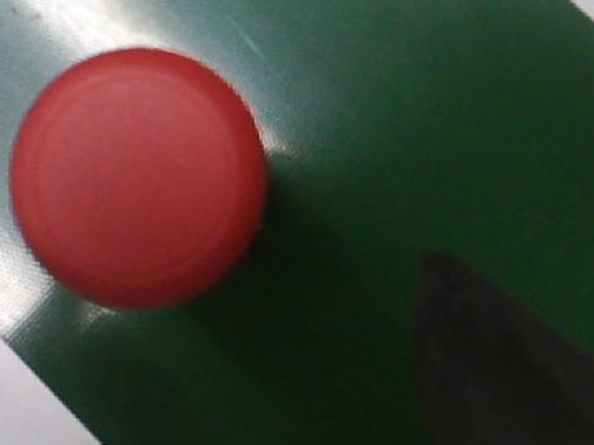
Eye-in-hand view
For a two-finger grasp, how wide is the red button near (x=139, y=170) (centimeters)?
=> About 3.4 centimeters.
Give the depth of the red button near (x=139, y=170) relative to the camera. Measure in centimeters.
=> About 10.7 centimeters.
